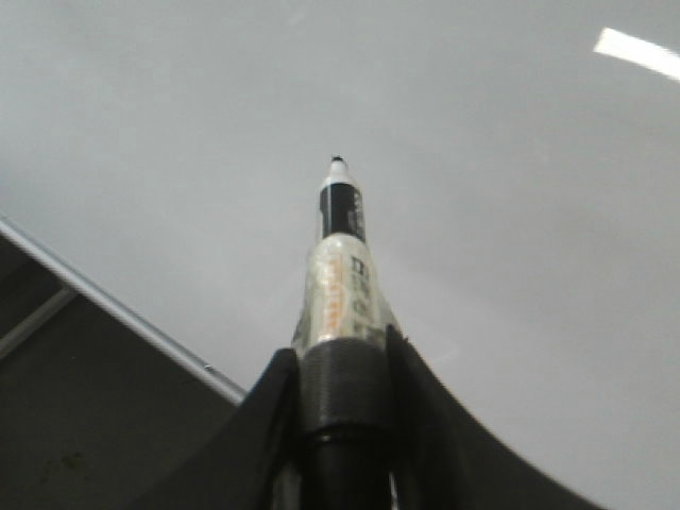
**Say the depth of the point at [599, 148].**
The camera is separated from the point at [599, 148] by 28 cm.

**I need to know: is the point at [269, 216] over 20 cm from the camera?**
Yes.

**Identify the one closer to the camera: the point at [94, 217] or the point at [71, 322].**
Comparing the point at [94, 217] and the point at [71, 322], the smaller distance from the camera belongs to the point at [94, 217].

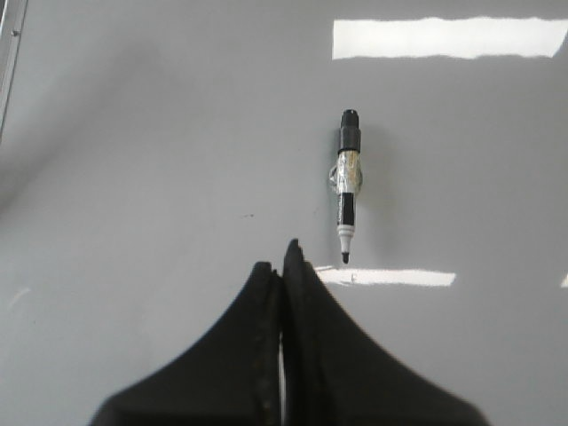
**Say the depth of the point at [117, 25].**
The camera is separated from the point at [117, 25] by 43 cm.

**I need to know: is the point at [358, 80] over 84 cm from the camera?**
No.

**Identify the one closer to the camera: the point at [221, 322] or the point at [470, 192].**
Comparing the point at [221, 322] and the point at [470, 192], the smaller distance from the camera belongs to the point at [221, 322].

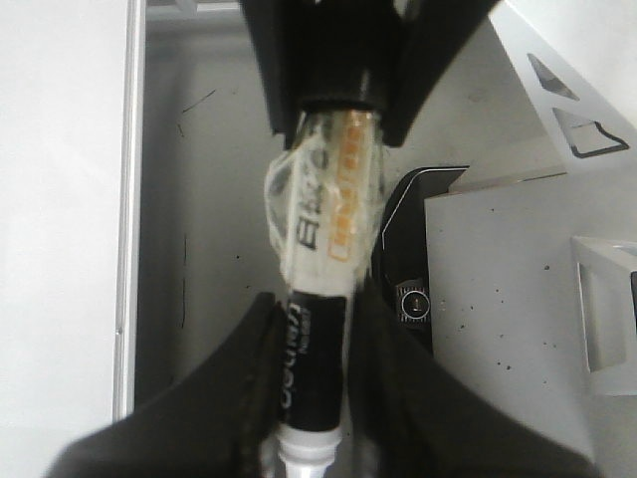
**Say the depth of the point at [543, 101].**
The camera is separated from the point at [543, 101] by 42 cm.

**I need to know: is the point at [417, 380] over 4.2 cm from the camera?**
Yes.

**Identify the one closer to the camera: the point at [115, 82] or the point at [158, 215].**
Comparing the point at [115, 82] and the point at [158, 215], the smaller distance from the camera belongs to the point at [115, 82].

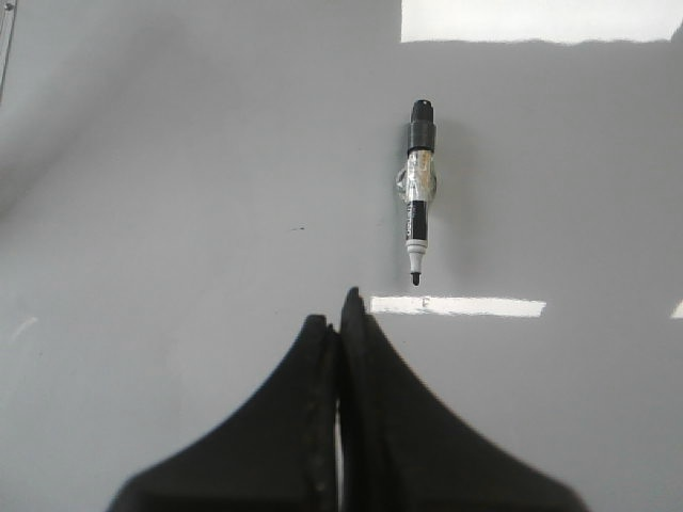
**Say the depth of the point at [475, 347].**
The camera is separated from the point at [475, 347] by 37 cm.

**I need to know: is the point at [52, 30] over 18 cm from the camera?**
Yes.

